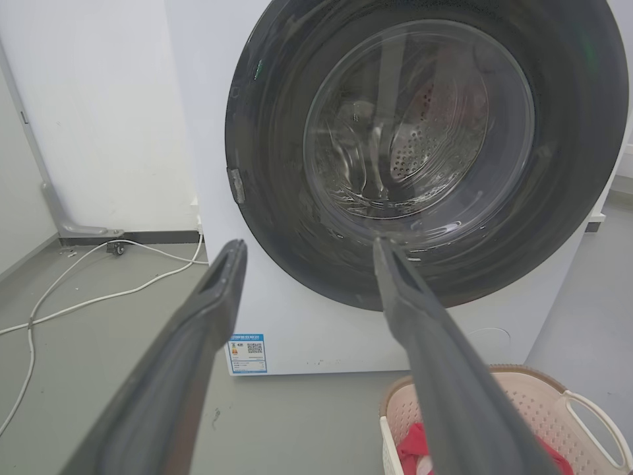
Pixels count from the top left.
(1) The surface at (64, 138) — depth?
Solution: 101.5 cm.
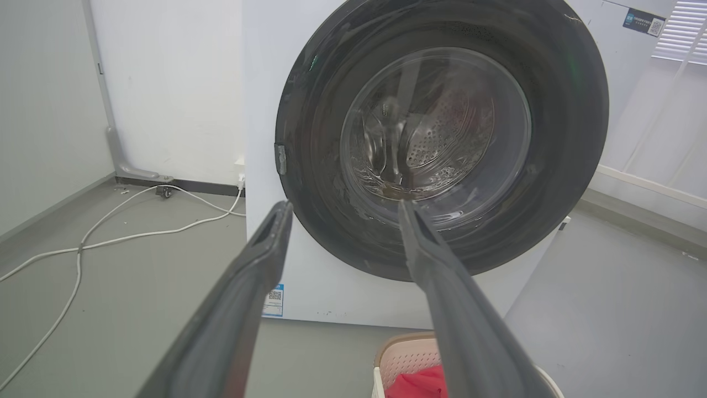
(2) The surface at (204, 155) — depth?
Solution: 112.9 cm.
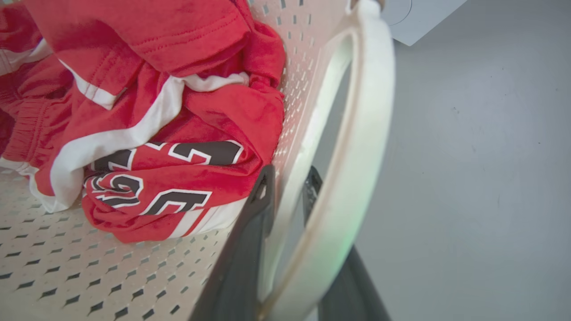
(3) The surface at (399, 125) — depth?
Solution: 44.9 cm.
